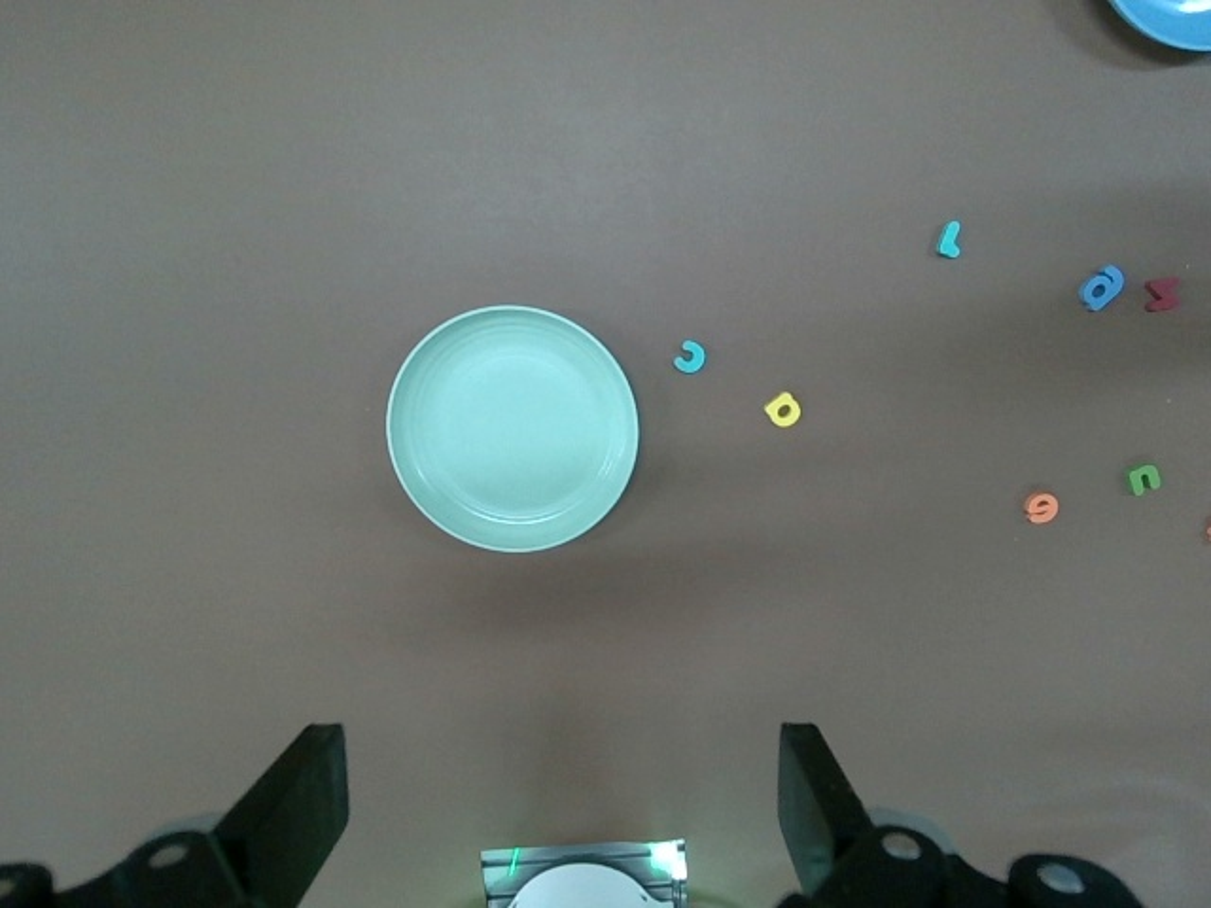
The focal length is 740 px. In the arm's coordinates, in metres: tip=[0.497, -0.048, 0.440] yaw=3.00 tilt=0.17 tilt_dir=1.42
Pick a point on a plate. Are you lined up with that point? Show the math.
Plate: at (511, 405)
Where the gripper would land: (598, 398)
Error right in the image ≈ -0.069 m
Error up in the image ≈ -0.004 m
Image right, in the arm's axes = (cos(yaw), sin(yaw)) = (cos(3.00), sin(3.00)) = (-0.990, 0.141)
Image up, in the arm's axes = (-sin(yaw), cos(yaw)) = (-0.141, -0.990)
Move = error right · image right + error up · image up = -0.069 · (-0.990, 0.141) + (-0.004) · (-0.141, -0.990) = (0.069, -0.006) m
New position = tip + move = (0.497, -0.048) + (0.069, -0.006) = (0.566, -0.054) m
Length of the move = √(0.069² + (-0.006)²) = 0.069 m
Lined up (within 0.02 m)? 0.069 ≥ 0.02, so no
